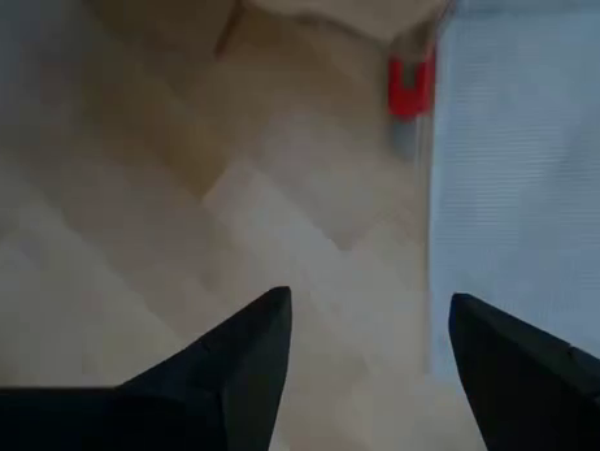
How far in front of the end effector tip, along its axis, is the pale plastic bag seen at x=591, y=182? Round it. ~15cm.
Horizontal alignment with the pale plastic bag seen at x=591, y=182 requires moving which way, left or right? Right.
